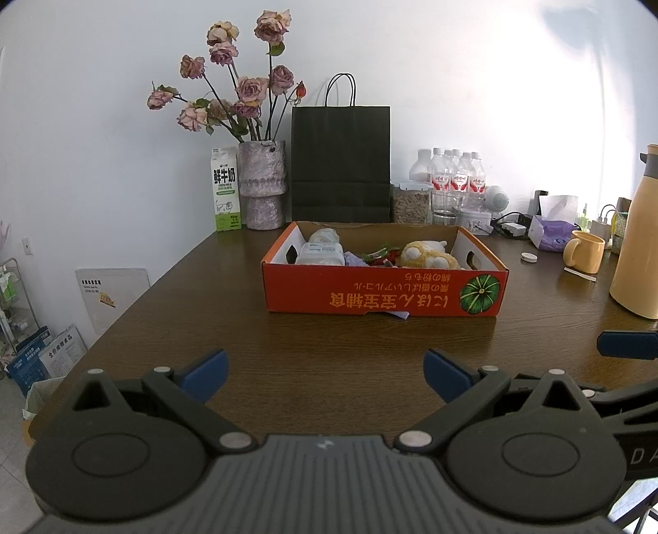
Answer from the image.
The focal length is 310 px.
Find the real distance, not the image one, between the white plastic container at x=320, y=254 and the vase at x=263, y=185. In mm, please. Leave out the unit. 434
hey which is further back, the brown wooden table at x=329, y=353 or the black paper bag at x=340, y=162 black paper bag
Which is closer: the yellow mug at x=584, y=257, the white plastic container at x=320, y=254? white plastic container
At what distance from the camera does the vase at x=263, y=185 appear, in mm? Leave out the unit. 769
